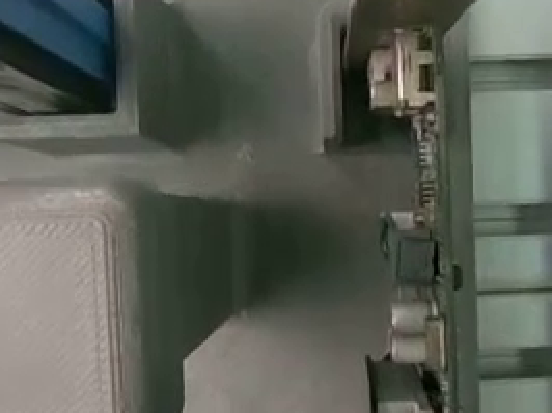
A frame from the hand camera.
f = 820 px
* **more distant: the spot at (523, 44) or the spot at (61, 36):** the spot at (523, 44)
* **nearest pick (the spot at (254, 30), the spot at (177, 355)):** the spot at (177, 355)
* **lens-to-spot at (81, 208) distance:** 8.0 cm
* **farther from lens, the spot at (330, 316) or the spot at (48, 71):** the spot at (330, 316)
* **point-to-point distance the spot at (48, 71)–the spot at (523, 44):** 12.8 cm
